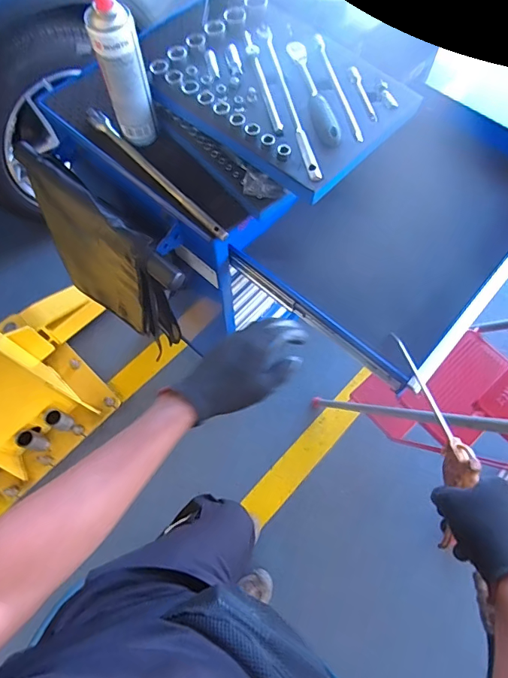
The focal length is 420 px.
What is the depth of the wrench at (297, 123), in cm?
68.4
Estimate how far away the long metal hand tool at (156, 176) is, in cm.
71.4
